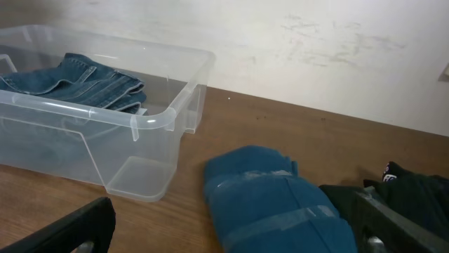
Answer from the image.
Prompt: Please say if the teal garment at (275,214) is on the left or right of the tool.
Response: Right.

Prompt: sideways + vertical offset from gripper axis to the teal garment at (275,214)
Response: Right 0.052 m and down 0.102 m.

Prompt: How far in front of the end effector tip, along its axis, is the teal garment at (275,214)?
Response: Approx. 0.096 m.

